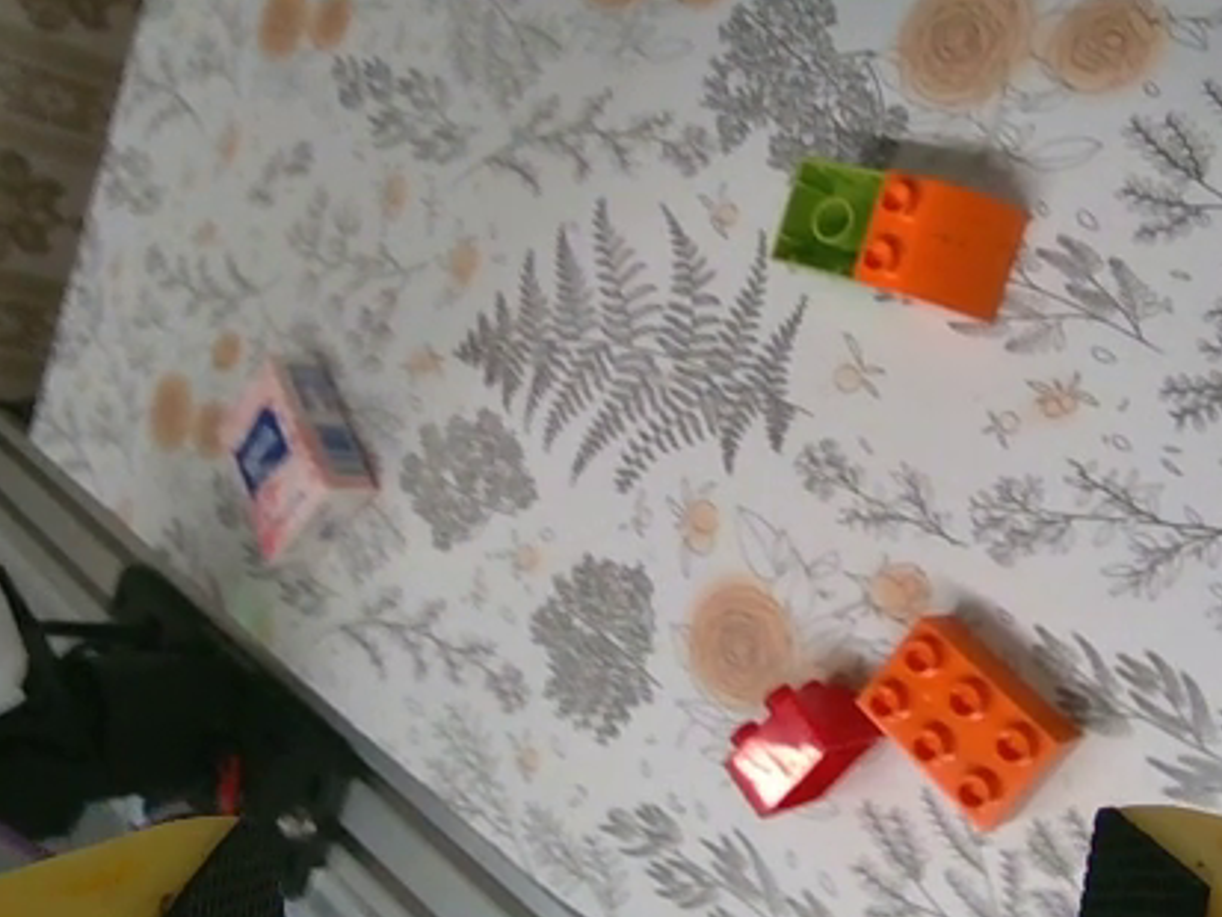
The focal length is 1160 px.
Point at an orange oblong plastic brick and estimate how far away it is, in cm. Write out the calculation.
Pixel: (966, 717)
Opposite edges: (895, 654), (1034, 783)
Size in the image = sqrt((1034 - 895)^2 + (783 - 654)^2) = 190 px
Real size: about 4.6 cm
Depth = focal length * real size / size in the image = 1160 * 4.6 / 190 = 28.1 cm
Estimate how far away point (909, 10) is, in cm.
34.6
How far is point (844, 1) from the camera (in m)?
0.361
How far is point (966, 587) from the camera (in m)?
0.319
